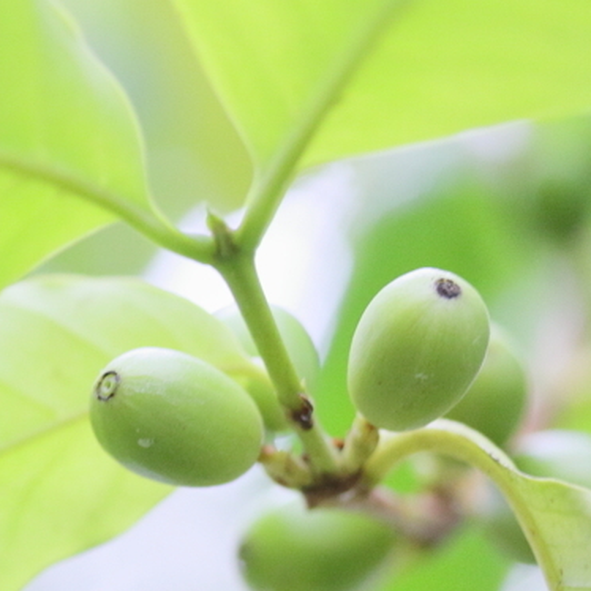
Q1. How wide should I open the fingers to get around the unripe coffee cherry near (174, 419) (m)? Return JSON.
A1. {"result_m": 0.010}

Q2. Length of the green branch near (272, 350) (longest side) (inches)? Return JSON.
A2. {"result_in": 0.9}

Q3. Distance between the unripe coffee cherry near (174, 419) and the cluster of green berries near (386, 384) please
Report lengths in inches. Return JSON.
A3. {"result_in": 0.7}

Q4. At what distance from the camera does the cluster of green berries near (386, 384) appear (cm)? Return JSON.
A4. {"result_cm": 17.6}

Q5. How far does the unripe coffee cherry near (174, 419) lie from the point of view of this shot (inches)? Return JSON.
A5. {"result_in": 6.8}

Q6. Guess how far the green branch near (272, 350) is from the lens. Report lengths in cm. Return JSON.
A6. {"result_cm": 18.2}

